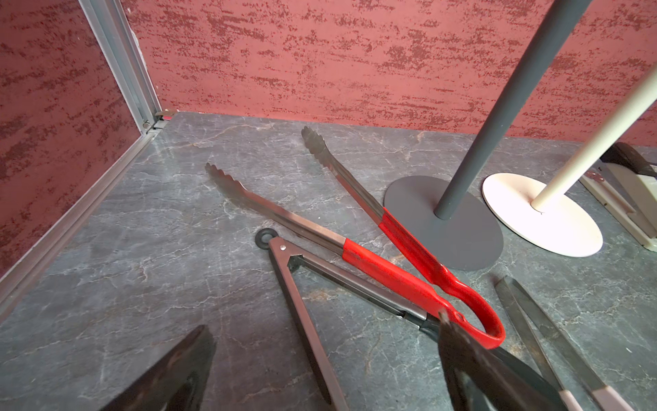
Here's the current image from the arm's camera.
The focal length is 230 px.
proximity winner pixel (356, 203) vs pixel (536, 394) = Pixel (536, 394)
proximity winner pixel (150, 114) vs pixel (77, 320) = Pixel (77, 320)
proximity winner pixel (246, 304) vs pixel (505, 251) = Pixel (246, 304)
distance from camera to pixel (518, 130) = 18 inches
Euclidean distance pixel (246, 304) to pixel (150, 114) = 15 inches
